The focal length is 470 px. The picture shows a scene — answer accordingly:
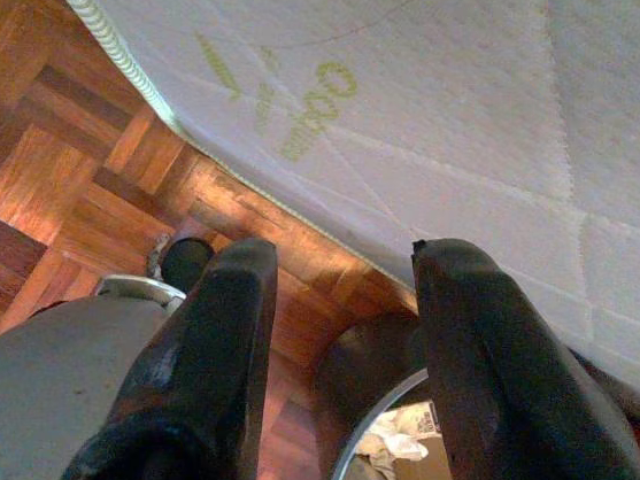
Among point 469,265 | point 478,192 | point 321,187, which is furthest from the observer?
point 321,187

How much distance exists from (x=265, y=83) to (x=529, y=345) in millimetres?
173

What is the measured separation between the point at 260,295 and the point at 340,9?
0.081 meters

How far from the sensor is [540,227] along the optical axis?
17.7 centimetres

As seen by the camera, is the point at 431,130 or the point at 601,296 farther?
the point at 601,296

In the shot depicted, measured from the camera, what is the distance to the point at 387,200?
27.3cm

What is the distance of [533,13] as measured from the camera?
0.287ft

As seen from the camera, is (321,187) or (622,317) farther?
(321,187)

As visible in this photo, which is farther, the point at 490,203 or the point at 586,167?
the point at 490,203

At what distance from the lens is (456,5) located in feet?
0.312

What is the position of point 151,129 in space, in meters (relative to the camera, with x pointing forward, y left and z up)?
(0.702, 0.256, 0.168)

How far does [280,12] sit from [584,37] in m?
0.084

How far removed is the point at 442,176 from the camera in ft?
0.608

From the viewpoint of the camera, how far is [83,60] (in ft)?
2.215

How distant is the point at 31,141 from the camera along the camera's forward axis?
0.679 metres

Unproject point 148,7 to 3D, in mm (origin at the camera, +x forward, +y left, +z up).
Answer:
(203, 76, 103)

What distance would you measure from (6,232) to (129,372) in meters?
0.764

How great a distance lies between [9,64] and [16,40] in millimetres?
36

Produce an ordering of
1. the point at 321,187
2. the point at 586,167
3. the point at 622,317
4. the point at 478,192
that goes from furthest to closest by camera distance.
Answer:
the point at 321,187 → the point at 622,317 → the point at 478,192 → the point at 586,167

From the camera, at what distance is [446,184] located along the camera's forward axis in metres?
0.192

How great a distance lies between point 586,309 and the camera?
249 mm

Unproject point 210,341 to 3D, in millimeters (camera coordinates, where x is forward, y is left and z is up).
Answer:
(64, 15, -14)

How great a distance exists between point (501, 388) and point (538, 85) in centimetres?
7.5
